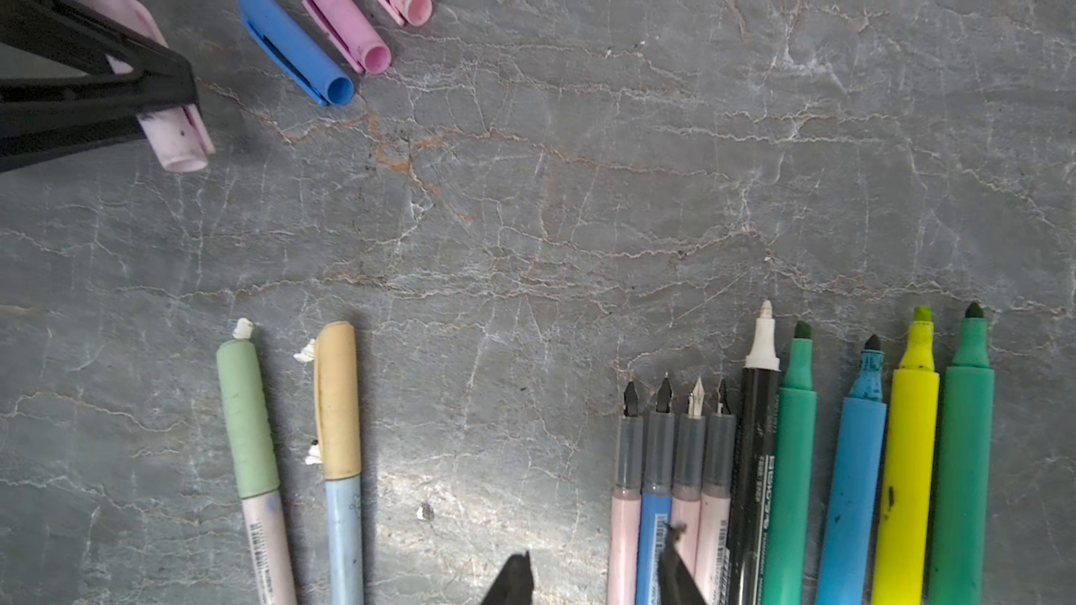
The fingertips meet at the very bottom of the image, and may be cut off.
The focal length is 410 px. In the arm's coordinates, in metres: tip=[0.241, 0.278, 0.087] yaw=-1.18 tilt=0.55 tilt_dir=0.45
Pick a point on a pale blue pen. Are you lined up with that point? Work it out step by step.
Pale blue pen: at (658, 424)
Where the gripper would land: (592, 492)
Error right in the image ≈ 0.026 m
Error up in the image ≈ 0.027 m
Image right, in the arm's axes = (cos(yaw), sin(yaw)) = (cos(-1.18), sin(-1.18)) = (0.381, -0.925)
Image up, in the arm's axes = (-sin(yaw), cos(yaw)) = (0.925, 0.381)
Move = error right × image right + error up × image up = 0.026 × (0.381, -0.925) + 0.027 × (0.925, 0.381) = (0.035, -0.014) m
New position = tip + move = (0.241, 0.278) + (0.035, -0.014) = (0.276, 0.264) m
Distance to move = √(0.035² + (-0.014)²) = 0.038 m
Lined up (within 0.02 m)? 0.038 ≥ 0.02, so no
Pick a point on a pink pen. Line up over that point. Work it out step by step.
Pink pen: at (174, 128)
Where the gripper would land: (592, 492)
Error right in the image ≈ -0.153 m
Error up in the image ≈ 0.130 m
Image right, in the arm's axes = (cos(yaw), sin(yaw)) = (cos(-1.18), sin(-1.18)) = (0.381, -0.925)
Image up, in the arm's axes = (-sin(yaw), cos(yaw)) = (0.925, 0.381)
Move = error right × image right + error up × image up = -0.153 × (0.381, -0.925) + 0.130 × (0.925, 0.381) = (0.062, 0.191) m
New position = tip + move = (0.241, 0.278) + (0.062, 0.191) = (0.303, 0.469) m
Distance to move = √(0.062² + 0.191²) = 0.201 m
Lined up before the move (within 0.02 m)? 0.201 ≥ 0.02, so no
